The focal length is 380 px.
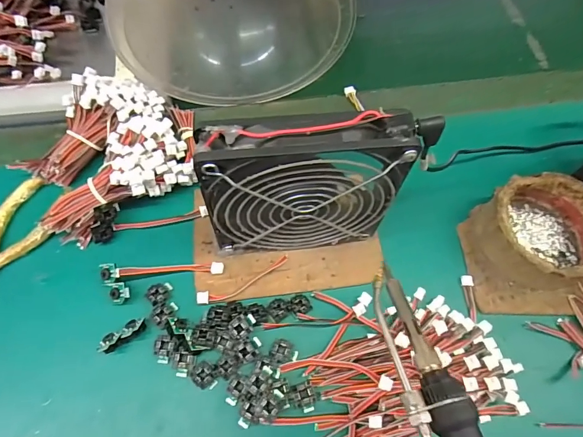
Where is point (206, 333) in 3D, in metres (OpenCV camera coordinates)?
(-0.056, 0.076, 0.249)

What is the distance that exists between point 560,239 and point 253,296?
24.6cm

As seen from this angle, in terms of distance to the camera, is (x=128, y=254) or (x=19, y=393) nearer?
(x=19, y=393)

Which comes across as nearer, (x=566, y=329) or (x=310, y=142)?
(x=310, y=142)

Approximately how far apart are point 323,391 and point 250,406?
4.8 cm

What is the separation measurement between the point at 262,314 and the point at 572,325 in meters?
0.229

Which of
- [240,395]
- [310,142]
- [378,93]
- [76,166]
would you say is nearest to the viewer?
[310,142]

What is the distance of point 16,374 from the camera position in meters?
0.253

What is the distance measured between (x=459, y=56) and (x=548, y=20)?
0.382m

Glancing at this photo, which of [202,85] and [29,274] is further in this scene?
[202,85]

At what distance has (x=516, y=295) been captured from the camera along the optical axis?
0.285m

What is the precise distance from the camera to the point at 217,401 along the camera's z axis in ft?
0.820

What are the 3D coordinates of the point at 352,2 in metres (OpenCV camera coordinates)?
(0.043, -0.153, 0.267)

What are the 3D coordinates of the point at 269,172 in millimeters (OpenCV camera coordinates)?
(-11, -24, 201)

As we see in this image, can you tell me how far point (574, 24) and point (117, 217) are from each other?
75.3 cm

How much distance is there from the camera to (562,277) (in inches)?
10.22

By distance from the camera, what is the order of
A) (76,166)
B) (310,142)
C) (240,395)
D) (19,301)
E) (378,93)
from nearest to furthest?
(310,142) < (240,395) < (19,301) < (76,166) < (378,93)

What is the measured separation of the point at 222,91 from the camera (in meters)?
0.349

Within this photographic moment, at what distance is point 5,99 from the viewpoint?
35.0 centimetres

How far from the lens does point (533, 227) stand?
30.0 centimetres

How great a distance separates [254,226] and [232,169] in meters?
0.061

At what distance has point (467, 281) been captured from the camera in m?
0.288

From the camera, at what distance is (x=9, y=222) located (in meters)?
0.294
